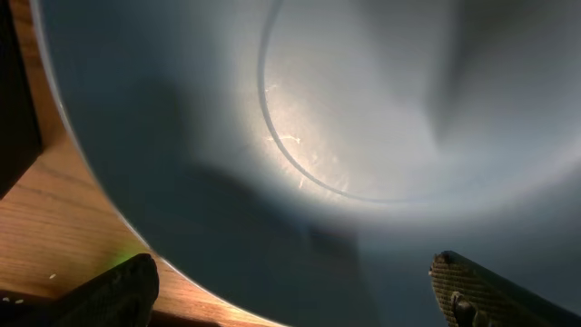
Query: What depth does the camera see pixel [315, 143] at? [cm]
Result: ~12.9cm.
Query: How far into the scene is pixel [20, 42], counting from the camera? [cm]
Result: ~11.0cm.
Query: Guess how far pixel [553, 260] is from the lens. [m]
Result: ~0.121m.
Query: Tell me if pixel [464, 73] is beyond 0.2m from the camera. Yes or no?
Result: No.
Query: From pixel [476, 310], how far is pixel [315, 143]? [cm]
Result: ~8.1cm.
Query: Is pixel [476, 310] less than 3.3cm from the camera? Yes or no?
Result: No.
